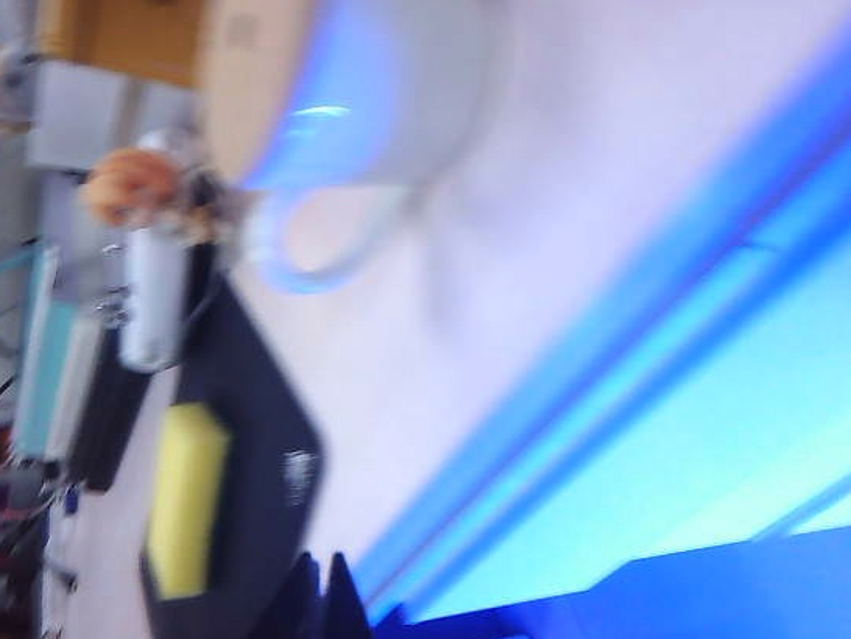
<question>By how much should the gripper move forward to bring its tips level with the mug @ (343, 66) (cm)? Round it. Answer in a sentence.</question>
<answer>Only counting the approach direction, the mug @ (343, 66) is forward of the fingertip plane by 15 cm.</answer>
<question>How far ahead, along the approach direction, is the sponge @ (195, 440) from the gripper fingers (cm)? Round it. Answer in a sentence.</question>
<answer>In the gripper's forward direction, the gap from the tips to the sponge @ (195, 440) measures 25 cm.</answer>
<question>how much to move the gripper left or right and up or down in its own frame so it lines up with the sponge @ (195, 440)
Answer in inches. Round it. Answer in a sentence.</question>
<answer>To line the gripper up with the sponge @ (195, 440) in its own frame, it should move 4 in to the left and 9 in down.</answer>
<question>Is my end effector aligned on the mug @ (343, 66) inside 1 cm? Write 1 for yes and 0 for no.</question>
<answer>0</answer>
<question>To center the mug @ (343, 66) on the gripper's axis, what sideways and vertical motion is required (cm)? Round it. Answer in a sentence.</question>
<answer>The in-plane displacement from the gripper axis to the mug @ (343, 66) amounts to 1 cm to the left and 3 cm up.</answer>
